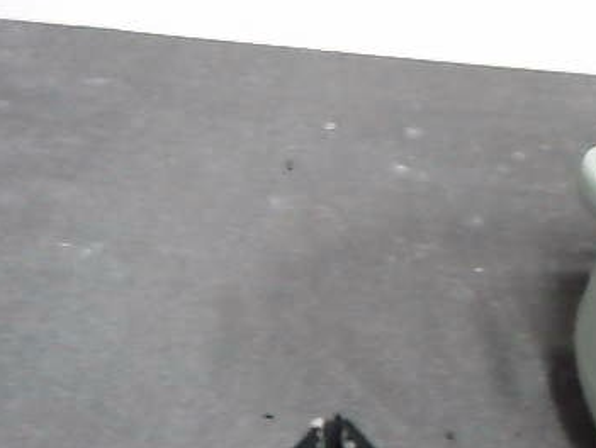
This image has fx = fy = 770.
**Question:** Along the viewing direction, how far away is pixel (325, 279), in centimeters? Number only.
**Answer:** 39.9

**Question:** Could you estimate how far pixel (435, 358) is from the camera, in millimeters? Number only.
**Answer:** 345

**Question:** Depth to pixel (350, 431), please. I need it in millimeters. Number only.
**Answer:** 125

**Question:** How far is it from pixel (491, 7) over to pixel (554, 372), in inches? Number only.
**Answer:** 20.0

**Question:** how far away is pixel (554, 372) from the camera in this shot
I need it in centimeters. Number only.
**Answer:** 34.3

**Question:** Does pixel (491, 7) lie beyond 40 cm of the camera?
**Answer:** Yes

